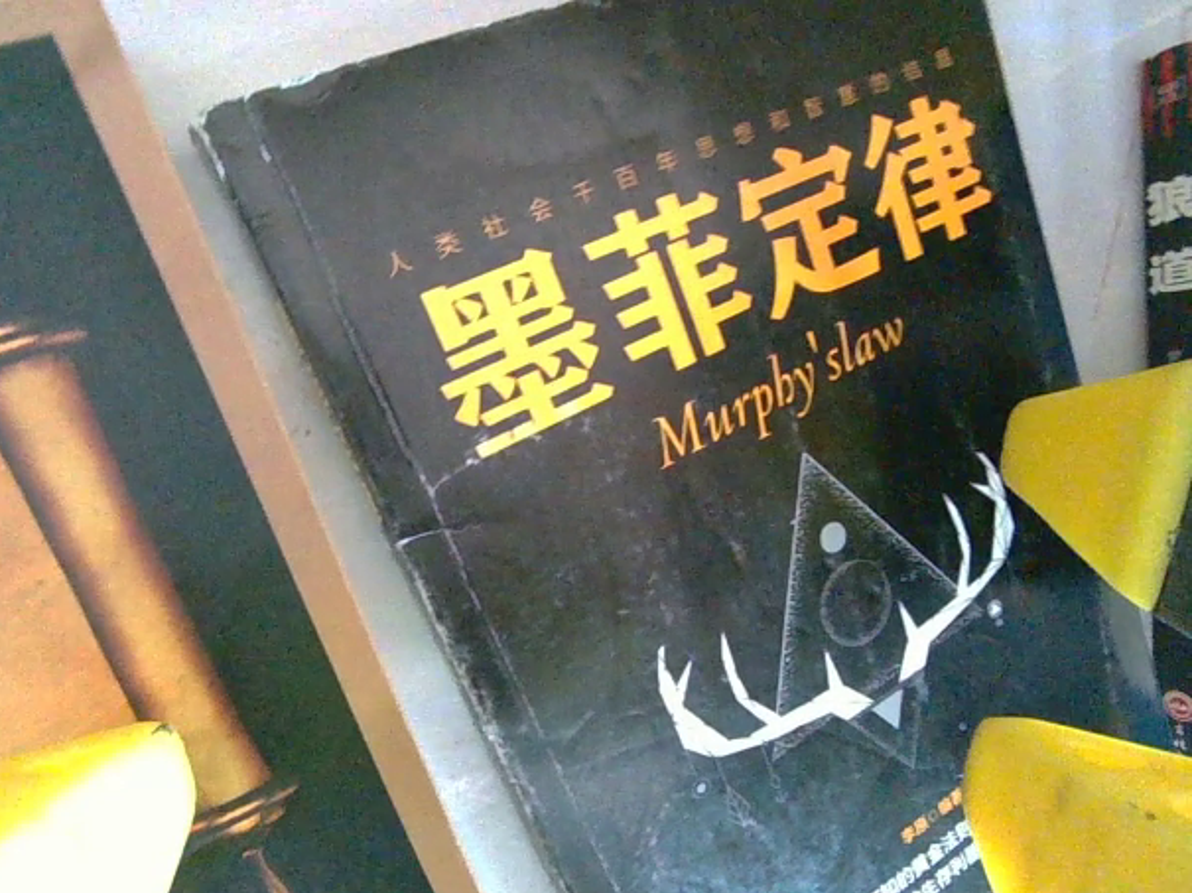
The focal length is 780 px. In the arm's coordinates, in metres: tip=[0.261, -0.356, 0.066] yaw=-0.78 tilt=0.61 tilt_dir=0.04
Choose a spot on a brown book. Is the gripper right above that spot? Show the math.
Brown book: pixel (50, 495)
Spot straight below the gripper: (487, 689)
Gap right in the picture ≈ -0.059 m
Gap up in the picture ≈ 0.034 m
Picture right, in the arm's axes = (cos(yaw), sin(yaw)) = (cos(-0.78), sin(-0.78)) = (0.711, -0.703)
Picture up, in the arm's axes = (-sin(yaw), cos(yaw)) = (0.703, 0.711)
Move = gap right × picture right + gap up × picture up = -0.059 × (0.711, -0.703) + 0.034 × (0.703, 0.711) = (-0.018, 0.066) m
New position = tip + move = (0.261, -0.356) + (-0.018, 0.066) = (0.243, -0.290) m
Distance to move = √((-0.018)² + 0.066²) = 0.068 m
Lined up (within 0.02 m)? 0.068 ≥ 0.02, so no
